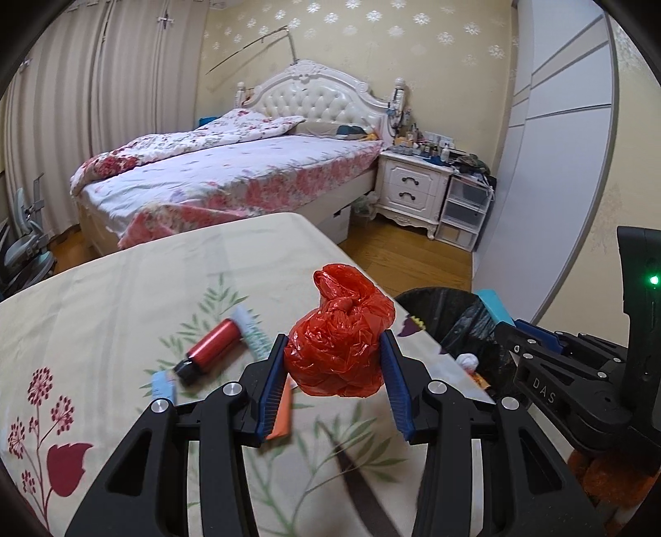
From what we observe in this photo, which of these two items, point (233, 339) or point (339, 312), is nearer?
point (339, 312)

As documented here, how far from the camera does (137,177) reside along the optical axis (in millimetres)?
737

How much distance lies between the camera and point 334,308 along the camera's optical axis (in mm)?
119

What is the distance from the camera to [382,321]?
0.400ft

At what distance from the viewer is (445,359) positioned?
21.9cm

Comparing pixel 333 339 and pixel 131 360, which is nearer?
pixel 333 339

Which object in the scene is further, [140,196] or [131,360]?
[140,196]

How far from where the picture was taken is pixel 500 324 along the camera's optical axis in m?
0.172

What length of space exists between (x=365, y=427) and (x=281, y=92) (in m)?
2.773

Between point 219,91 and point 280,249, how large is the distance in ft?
11.017

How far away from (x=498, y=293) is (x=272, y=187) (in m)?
0.949

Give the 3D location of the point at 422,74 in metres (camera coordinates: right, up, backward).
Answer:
(0.737, 1.687, -1.512)

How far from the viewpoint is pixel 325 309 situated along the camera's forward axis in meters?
0.119

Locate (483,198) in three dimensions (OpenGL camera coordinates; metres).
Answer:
(1.064, 0.562, -1.517)

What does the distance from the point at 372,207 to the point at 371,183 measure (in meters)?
0.198

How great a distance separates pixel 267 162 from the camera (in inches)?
34.92

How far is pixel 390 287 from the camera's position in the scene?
4.368ft

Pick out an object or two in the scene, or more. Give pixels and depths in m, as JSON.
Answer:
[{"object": "bed", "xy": [231, 178], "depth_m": 0.694}, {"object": "bin", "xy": [446, 306], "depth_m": 0.420}, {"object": "small blue packet", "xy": [163, 384], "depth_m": 0.164}, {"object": "red tube", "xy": [211, 345], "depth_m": 0.188}, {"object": "crumpled red plastic bag", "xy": [339, 343], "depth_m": 0.106}, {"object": "floral cloth", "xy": [124, 310], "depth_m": 0.222}]
